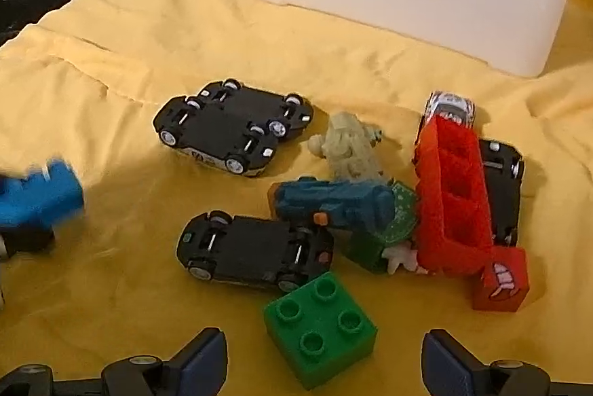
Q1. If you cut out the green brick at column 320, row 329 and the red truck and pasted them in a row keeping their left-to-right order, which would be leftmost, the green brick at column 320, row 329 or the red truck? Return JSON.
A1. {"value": "the green brick"}

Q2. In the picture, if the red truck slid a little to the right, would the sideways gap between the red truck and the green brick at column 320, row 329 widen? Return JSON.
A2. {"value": "yes"}

